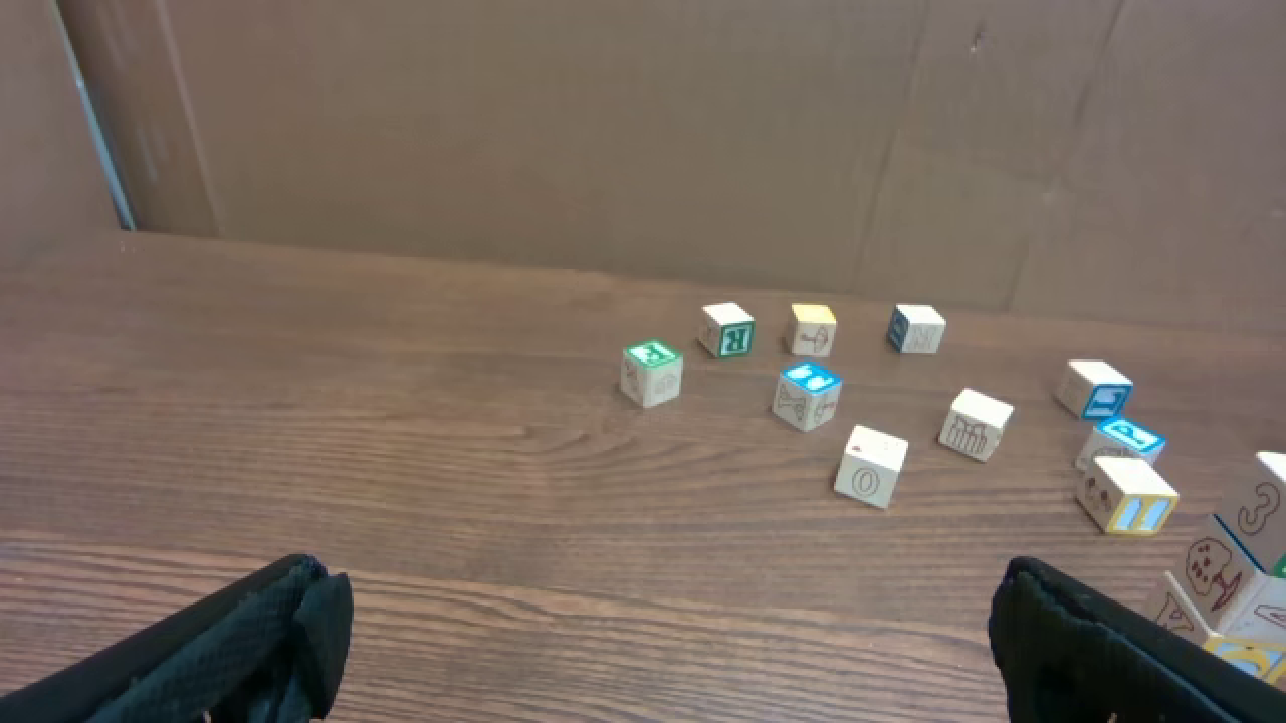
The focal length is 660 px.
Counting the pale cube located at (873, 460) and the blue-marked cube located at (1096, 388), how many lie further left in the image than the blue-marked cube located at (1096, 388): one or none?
one
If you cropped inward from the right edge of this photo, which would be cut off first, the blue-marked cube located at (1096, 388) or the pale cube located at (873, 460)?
the blue-marked cube
